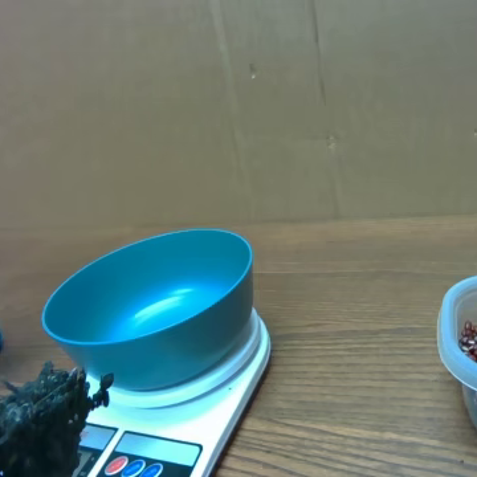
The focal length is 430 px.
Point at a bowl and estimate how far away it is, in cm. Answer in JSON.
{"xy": [147, 313], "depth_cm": 41.1}
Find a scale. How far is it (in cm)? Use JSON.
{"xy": [159, 435], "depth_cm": 30.4}
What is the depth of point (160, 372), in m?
0.30
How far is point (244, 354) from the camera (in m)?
0.35
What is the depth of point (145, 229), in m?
0.75
